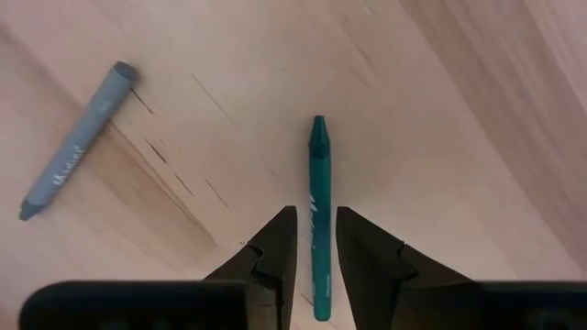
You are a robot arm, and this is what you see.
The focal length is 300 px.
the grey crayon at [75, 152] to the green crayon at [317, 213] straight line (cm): 10
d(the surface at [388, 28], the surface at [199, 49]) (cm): 6
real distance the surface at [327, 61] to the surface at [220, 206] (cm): 7
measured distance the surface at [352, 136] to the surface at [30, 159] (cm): 13
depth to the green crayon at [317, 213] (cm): 11
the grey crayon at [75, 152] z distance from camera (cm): 12
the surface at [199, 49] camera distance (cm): 10
